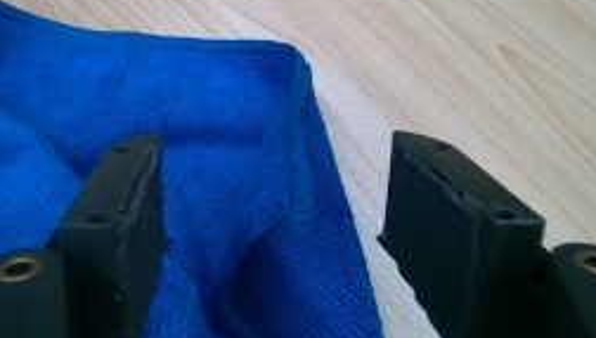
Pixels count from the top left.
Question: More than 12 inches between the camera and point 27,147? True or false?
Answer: false

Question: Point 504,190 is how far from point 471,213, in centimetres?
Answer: 0.9 centimetres

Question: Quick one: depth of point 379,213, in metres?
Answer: 0.171 metres

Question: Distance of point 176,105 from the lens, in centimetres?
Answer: 17.4 centimetres

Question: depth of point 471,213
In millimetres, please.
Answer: 76 millimetres

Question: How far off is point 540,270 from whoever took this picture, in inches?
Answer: 2.9 inches

